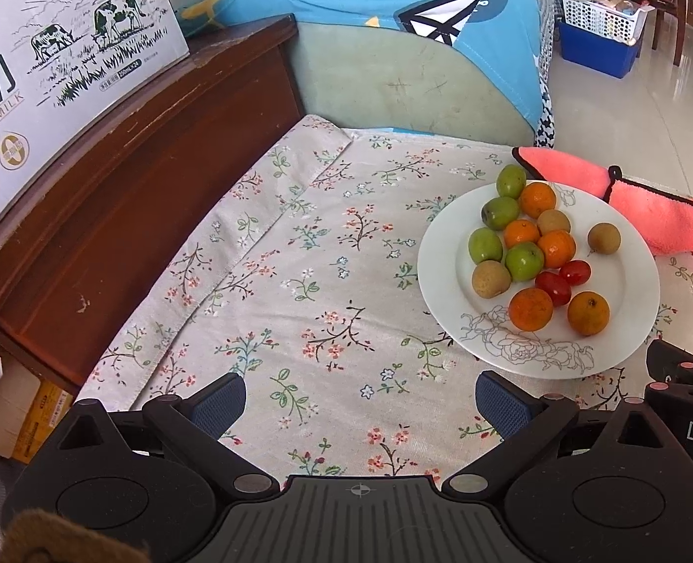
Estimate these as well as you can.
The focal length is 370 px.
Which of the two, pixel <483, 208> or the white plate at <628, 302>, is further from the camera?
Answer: Pixel <483, 208>
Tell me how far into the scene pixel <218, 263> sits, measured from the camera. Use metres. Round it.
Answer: 0.34 metres
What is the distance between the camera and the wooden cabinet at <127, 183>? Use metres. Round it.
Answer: 0.27 metres
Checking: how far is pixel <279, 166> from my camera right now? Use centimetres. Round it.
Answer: 40 centimetres
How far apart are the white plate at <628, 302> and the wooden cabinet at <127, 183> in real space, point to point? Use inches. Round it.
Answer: 17 inches
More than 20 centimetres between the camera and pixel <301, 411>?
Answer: Yes
